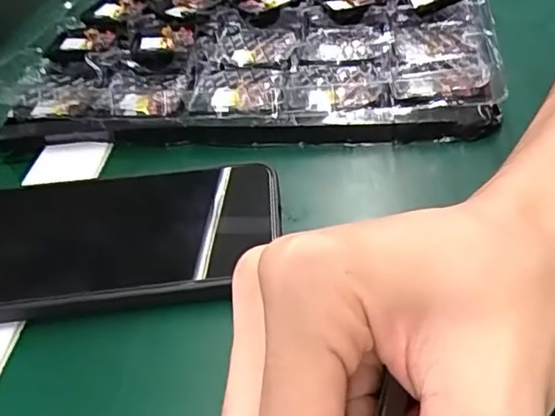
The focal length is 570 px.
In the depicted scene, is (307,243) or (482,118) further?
(482,118)

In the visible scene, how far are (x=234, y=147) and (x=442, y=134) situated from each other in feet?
0.37

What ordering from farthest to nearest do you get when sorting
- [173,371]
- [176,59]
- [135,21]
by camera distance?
[135,21] → [176,59] → [173,371]

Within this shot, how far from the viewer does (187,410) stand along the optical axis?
0.676 ft

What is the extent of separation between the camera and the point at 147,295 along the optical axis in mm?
232

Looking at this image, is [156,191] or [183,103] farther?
[183,103]

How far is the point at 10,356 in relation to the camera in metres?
0.23

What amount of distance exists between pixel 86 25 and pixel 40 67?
0.190 ft

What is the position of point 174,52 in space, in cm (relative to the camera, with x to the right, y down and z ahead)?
(-6.2, -9.6, 36.4)

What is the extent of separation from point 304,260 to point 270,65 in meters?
0.24

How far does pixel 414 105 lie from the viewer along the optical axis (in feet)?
0.96

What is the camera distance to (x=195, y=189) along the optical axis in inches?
10.81

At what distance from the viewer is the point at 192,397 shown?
0.683 ft

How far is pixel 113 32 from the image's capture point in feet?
1.32

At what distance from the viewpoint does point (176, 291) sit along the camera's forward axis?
231mm

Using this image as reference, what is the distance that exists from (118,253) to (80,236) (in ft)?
0.08

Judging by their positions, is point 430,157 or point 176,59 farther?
point 176,59

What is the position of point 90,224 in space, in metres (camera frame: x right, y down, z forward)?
(-0.084, 0.008, 0.269)

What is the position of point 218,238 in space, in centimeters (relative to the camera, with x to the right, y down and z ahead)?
(-2.5, 1.3, 24.8)

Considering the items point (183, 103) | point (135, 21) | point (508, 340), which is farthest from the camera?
point (135, 21)

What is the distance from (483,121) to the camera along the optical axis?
0.29 m

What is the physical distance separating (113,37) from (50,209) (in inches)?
6.52

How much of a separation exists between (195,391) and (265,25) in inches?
10.33
